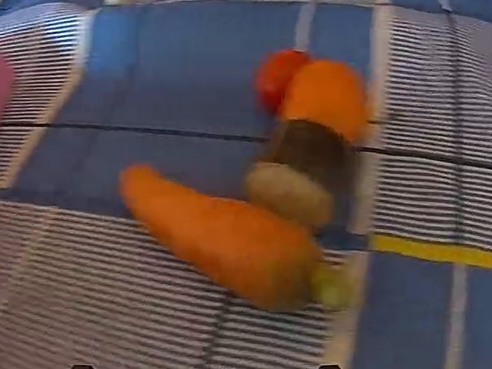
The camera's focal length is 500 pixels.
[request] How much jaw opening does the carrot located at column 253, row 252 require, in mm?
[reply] 28 mm
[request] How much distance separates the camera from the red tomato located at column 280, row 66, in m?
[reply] 0.208 m
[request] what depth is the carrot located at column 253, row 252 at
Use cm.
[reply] 15.2 cm
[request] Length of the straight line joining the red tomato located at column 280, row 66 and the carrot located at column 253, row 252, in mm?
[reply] 99 mm
